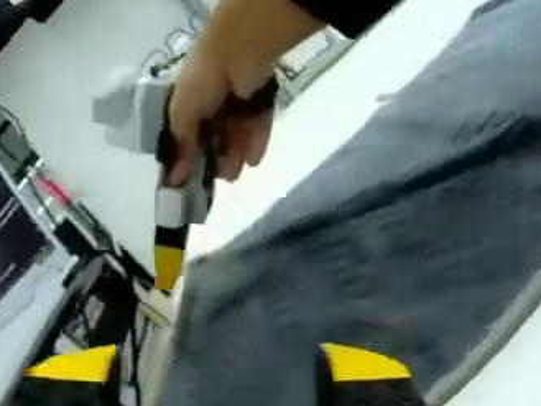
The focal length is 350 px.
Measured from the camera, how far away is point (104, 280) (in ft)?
7.45

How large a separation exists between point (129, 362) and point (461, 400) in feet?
7.16

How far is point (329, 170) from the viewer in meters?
0.40

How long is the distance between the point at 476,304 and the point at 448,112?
0.696 ft

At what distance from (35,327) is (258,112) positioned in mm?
221

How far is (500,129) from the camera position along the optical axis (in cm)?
20.7

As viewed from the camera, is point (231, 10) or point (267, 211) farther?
point (267, 211)

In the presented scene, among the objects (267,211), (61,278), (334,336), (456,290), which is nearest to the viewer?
(456,290)

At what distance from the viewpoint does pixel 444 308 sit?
0.15 m

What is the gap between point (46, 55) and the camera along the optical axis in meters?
2.24

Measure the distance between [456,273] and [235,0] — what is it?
0.20m

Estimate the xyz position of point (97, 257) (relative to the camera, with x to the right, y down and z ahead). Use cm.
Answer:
(-128.6, 42.1, 236.9)

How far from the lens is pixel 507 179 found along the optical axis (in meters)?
0.17

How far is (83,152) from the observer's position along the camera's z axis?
2401 mm

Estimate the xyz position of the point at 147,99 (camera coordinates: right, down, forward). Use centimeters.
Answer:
(-9.2, -8.0, 24.5)

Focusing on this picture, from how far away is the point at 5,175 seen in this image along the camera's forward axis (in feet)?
0.79
